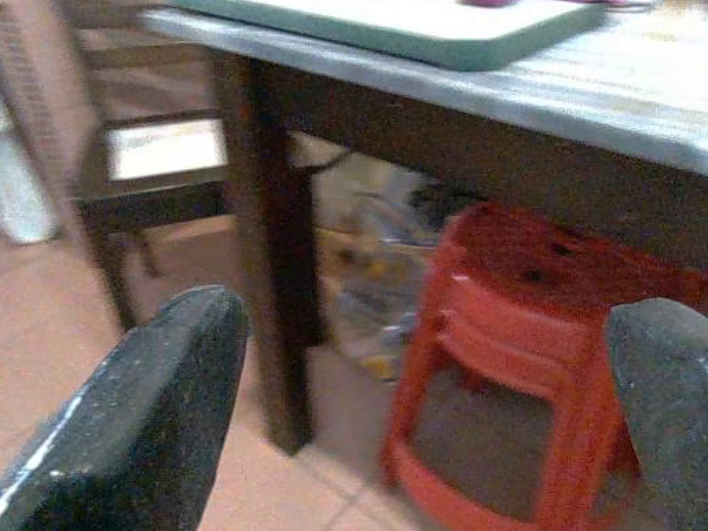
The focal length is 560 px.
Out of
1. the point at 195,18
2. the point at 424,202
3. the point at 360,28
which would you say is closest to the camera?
the point at 360,28

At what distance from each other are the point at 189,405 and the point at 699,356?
0.222 feet

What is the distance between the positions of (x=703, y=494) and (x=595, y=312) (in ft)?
1.810

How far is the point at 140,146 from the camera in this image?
1031 millimetres

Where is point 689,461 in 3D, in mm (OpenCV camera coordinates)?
(45, 26, 72)

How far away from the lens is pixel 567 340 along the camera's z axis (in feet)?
1.916

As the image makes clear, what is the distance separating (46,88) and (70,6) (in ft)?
0.676

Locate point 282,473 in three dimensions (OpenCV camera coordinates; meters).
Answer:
(-0.124, 0.362, 0.968)

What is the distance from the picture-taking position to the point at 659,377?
80 millimetres

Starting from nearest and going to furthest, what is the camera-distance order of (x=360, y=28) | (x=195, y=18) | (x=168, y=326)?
1. (x=168, y=326)
2. (x=360, y=28)
3. (x=195, y=18)

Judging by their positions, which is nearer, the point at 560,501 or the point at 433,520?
the point at 560,501

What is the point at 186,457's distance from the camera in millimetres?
73

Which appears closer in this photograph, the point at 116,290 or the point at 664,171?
the point at 664,171

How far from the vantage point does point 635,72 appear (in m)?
0.401

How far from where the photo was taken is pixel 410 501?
922 mm

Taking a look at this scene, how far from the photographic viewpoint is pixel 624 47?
45.4 centimetres

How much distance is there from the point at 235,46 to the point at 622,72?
0.335 meters

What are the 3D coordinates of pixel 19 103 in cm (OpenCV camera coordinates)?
(-71.0, -34.3, 123.3)

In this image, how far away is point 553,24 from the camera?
1.506 ft

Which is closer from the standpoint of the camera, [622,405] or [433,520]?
[622,405]

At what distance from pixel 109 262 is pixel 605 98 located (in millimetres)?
827

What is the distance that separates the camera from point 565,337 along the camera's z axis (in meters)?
0.583
